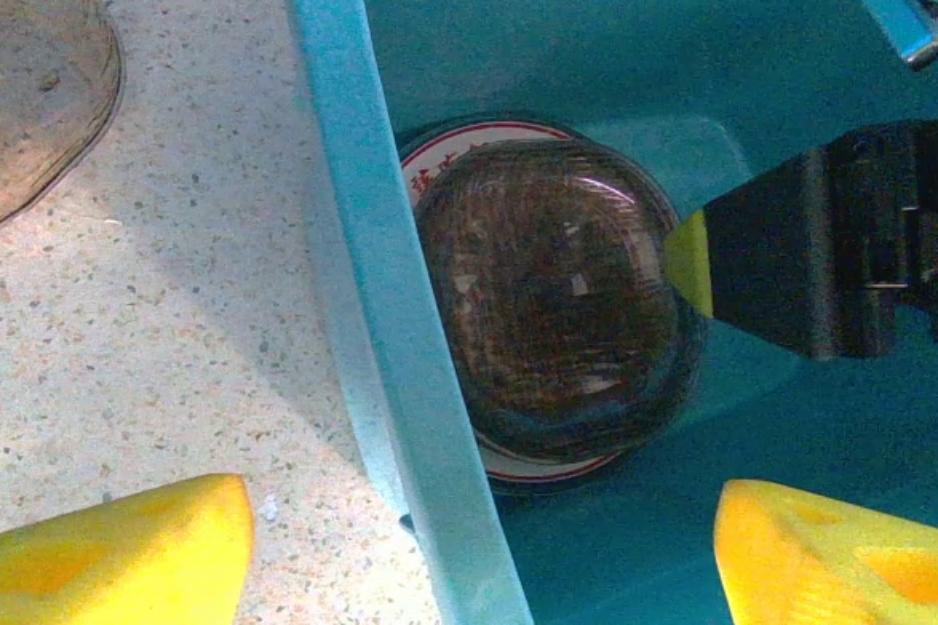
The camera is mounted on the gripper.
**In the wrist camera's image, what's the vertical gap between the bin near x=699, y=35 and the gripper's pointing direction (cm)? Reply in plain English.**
That's 4.4 centimeters up, gripper frame.

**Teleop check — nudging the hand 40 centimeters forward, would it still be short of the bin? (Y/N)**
N

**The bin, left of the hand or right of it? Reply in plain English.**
Right, that's it.

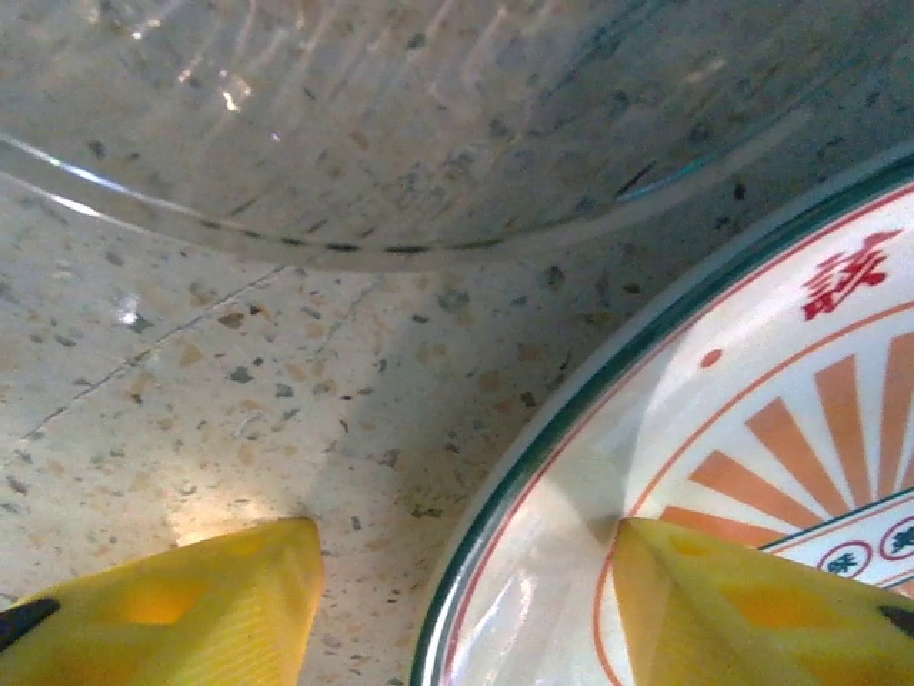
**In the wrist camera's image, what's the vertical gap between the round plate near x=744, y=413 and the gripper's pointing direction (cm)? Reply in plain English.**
That's 2.4 centimeters up, gripper frame.

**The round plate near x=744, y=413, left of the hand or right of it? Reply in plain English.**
Right, that's it.

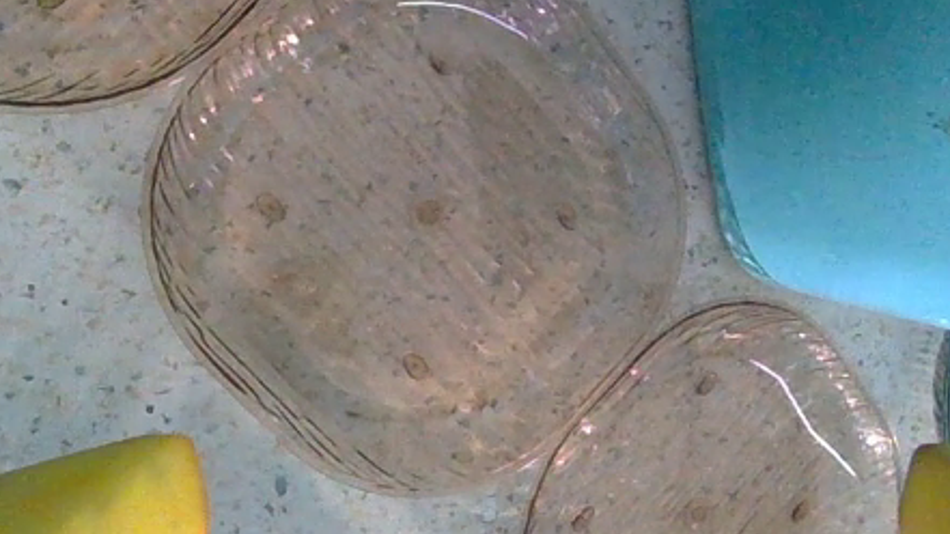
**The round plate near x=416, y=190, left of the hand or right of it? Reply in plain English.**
Left, that's it.

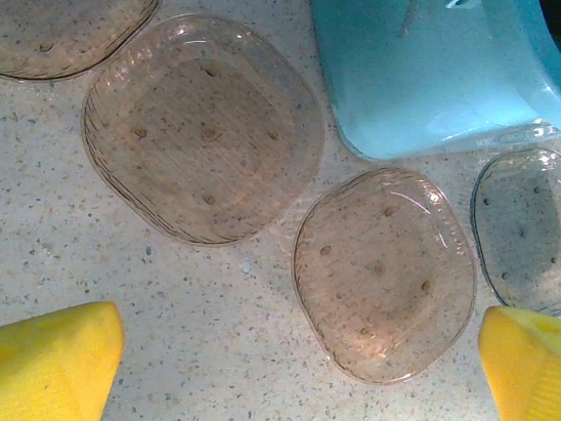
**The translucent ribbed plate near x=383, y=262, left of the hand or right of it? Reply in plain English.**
Right, that's it.

